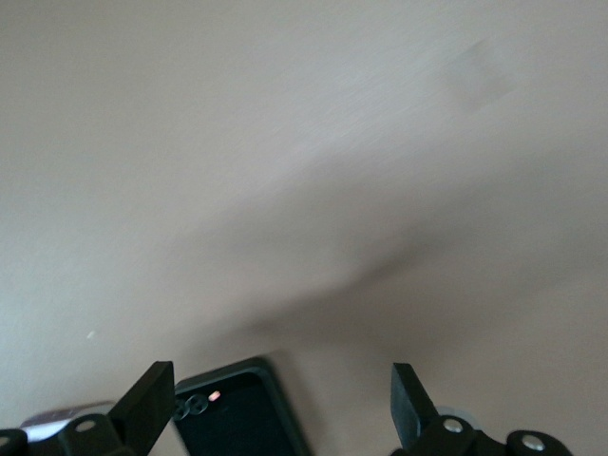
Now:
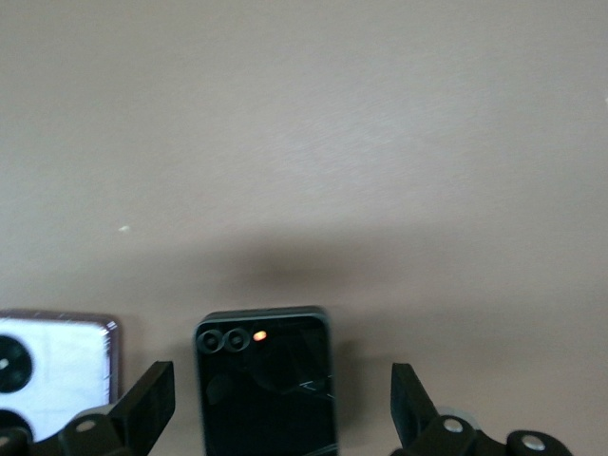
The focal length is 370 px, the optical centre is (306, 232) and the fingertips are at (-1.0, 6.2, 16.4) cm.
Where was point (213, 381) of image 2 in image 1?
[191, 438]
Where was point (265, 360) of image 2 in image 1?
[224, 414]
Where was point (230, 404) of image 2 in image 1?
[210, 452]
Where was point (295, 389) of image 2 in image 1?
[257, 430]
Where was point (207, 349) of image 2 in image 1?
[178, 416]
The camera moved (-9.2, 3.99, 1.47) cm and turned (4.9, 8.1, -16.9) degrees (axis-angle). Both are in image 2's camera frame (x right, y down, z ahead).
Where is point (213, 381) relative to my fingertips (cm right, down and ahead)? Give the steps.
Match in image 1: (191, 438)
Lens distortion: small
Without the rotation = (191, 438) rotated by (-4.9, -8.1, 16.9) degrees = (55, 441)
Shift in x = 55 − 213 = -158 px
Pixels from centre = 55 − 306 = -251 px
Depth = (focal length × move right − pixels from centre × move ahead) ÷ shift = (370 × (-9.2) − (-251) × 1.47) ÷ (-158) = (-3404 − (-368.97)) ÷ (-158) = -3035.03 ÷ (-158) = 19.2 cm
Right of the camera = (x − centre x) × depth ÷ focal length = (213 − 306) × 19.2 ÷ 370 = -4.8 cm
Down from the camera = (y − centre y) × depth ÷ focal length = (381 − 232) × 19.2 ÷ 370 = 7.7 cm
Offset = (right, down, depth) − fingertips = (-4.8, 7.7, 19.2) − (-1.0, 6.2, 16.4) = (-3.8, 1.5, 2.8) cm
Would closing now pinch that exact spot? no
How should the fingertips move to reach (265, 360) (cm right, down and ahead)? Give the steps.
Match in image 1: (224, 414)
Lens distortion: small
Without the rotation = (224, 414) rotated by (-4.9, -8.1, 16.9) degrees = (102, 422)
Shift in x = 102 − 265 = -163 px
Pixels from centre = 102 − 306 = -204 px
Depth = (focal length × move right − pixels from centre × move ahead) ÷ shift = (370 × (-9.2) − (-204) × 1.47) ÷ (-163) = (-3404 − (-299.88)) ÷ (-163) = -3104.12 ÷ (-163) = 19.0 cm
Right of the camera = (x − centre x) × depth ÷ focal length = (265 − 306) × 19.0 ÷ 370 = -2.1 cm
Down from the camera = (y − centre y) × depth ÷ focal length = (360 − 232) × 19.0 ÷ 370 = 6.6 cm
Offset = (right, down, depth) − fingertips = (-2.1, 6.6, 19.0) − (-1.0, 6.2, 16.4) = (-1.1, 0.4, 2.6) cm
Would closing now pinch that exact spot? no
